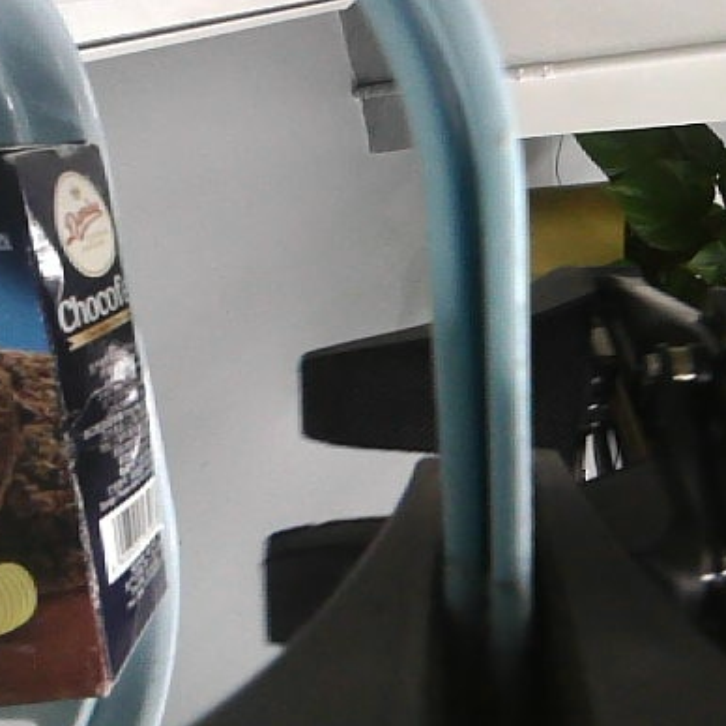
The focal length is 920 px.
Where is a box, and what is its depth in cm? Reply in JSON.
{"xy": [38, 573], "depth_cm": 20.4}
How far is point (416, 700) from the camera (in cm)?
7.0
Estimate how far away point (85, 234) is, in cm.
21.1
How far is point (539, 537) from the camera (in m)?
0.101
